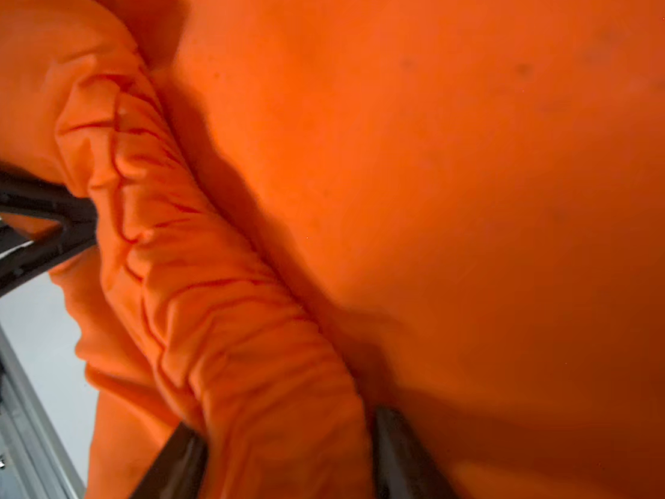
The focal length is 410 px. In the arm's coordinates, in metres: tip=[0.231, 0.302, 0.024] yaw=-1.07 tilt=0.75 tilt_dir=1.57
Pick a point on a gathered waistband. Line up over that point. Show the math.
Gathered waistband: pixel (206, 292)
Going straight down, the gripper lands at: (287, 431)
Gap right in the image ≈ -0.018 m
Gap up in the image ≈ 0.030 m
Image right, in the arm's axes = (cos(yaw), sin(yaw)) = (cos(-1.07), sin(-1.07)) = (0.480, -0.877)
Image up, in the arm's axes = (-sin(yaw), cos(yaw)) = (0.877, 0.480)
Move = gap right × image right + gap up × image up = -0.018 × (0.480, -0.877) + 0.030 × (0.877, 0.480) = (0.018, 0.030) m
Goal = tip + move = (0.231, 0.302) + (0.018, 0.030) = (0.249, 0.332) m
Length of the move = √(0.018² + 0.030²) = 0.035 m
Lined up already (within 0.02 m)? 0.035 ≥ 0.02, so no
